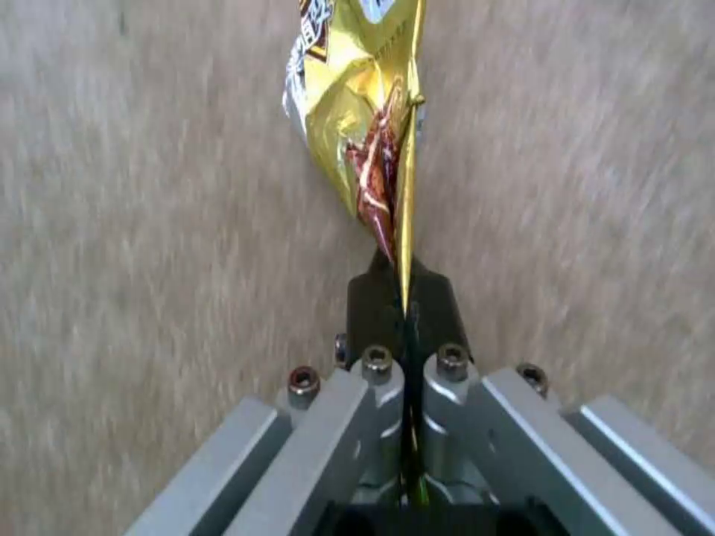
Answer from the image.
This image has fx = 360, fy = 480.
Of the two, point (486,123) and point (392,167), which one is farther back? I'd go with point (486,123).
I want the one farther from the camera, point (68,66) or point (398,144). Point (68,66) is the farther one.
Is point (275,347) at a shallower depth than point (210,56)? yes
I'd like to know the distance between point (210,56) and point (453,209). Looks like 12.5 centimeters.
